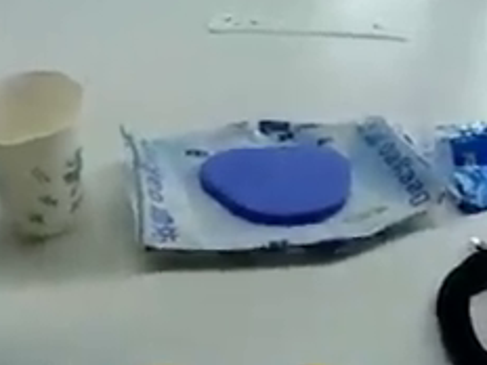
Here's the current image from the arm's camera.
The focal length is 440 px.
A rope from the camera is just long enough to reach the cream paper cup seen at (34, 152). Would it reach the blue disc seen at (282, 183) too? no
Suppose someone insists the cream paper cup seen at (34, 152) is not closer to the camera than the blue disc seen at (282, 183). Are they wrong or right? wrong
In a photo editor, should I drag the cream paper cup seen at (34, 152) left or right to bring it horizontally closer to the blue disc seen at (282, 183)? right
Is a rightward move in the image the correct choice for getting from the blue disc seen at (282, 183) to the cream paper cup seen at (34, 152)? no
